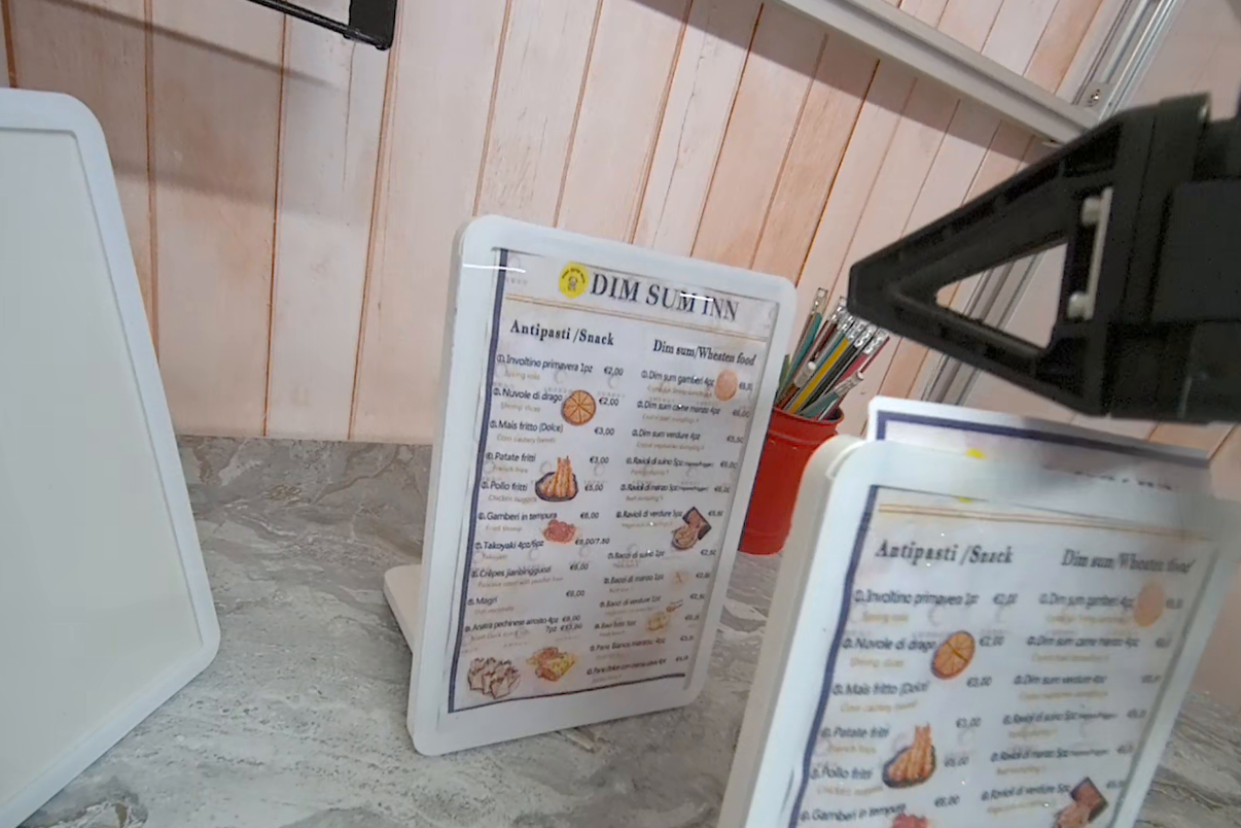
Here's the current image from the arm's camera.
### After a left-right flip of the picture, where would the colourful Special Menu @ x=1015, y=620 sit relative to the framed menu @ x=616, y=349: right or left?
left

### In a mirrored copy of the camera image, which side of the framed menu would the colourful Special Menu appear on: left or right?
left

